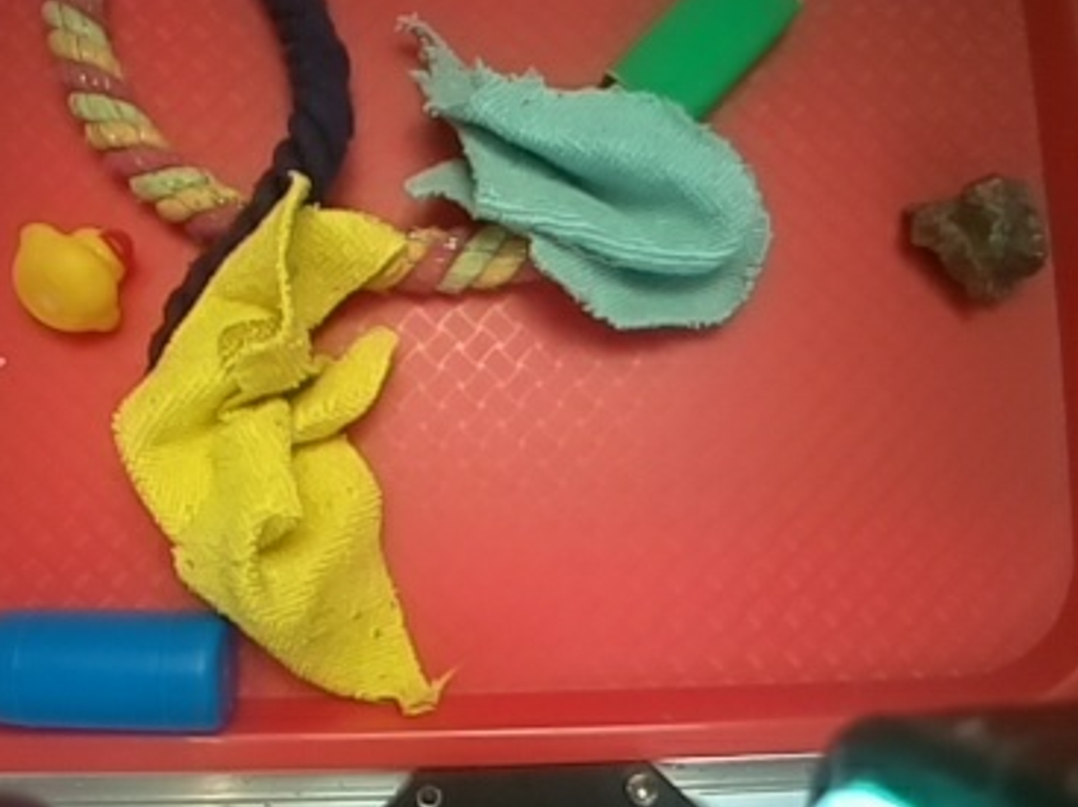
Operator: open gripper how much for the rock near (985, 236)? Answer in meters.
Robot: About 0.035 meters
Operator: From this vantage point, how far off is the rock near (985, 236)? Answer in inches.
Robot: About 11.0 inches
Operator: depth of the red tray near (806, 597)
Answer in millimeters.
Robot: About 285 millimeters
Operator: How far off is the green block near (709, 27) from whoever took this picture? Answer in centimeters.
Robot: About 28.0 centimeters
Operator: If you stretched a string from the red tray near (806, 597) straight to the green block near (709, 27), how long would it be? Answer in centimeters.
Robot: About 17.0 centimeters
